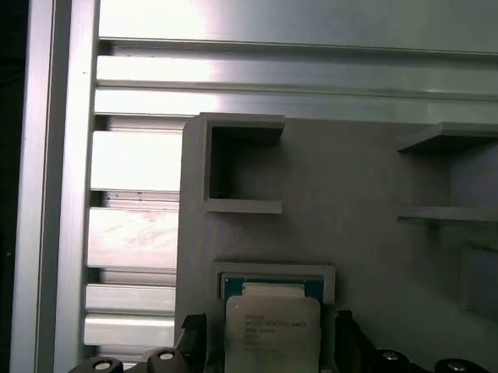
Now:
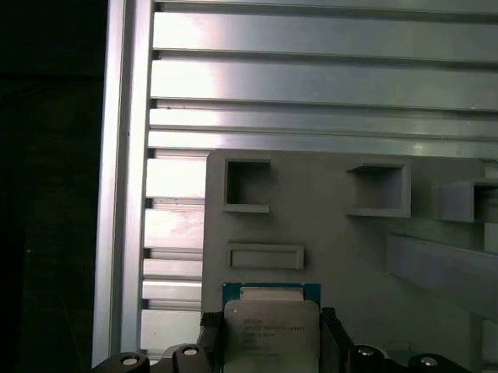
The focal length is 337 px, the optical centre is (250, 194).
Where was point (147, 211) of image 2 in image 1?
[93, 211]
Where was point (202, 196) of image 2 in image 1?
[176, 188]
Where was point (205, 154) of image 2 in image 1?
[182, 125]
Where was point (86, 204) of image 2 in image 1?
hidden
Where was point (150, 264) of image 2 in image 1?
[97, 292]
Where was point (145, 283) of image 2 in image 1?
[88, 320]
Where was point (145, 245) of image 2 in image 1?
[90, 261]
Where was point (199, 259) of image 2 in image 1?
[172, 283]
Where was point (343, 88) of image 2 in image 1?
[393, 26]
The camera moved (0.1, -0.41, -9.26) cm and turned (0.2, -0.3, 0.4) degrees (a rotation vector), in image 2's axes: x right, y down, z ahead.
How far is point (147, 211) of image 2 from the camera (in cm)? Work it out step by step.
Match in image 1: (93, 211)
Lens distortion: small
With the camera's turn undone = (93, 211) rotated by (-0.2, 0.3, -0.4) degrees = (95, 213)
Shift in x = 95 - 147 = -52 px
Pixels from centre = 95 - 250 = -155 px
Depth = (focal length * move right - pixels from centre * move ahead) / shift = (337 * 0.1 - (-155) * (-9.26)) / (-52) = (33.7 - 1435.3) / (-52) = -1401.6 / (-52) = 27.0 cm
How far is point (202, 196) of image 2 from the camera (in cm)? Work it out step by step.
Match in image 1: (176, 188)
Lens distortion: small
With the camera's turn undone = (176, 188) rotated by (-0.2, 0.3, -0.4) degrees = (178, 190)
Shift in x = 178 - 202 = -24 px
Pixels from centre = 178 - 250 = -72 px
Depth = (focal length * move right - pixels from centre * move ahead) / shift = (337 * 0.1 - (-72) * (-9.26)) / (-24) = (33.7 - 666.72) / (-24) = -633.02 / (-24) = 26.4 cm
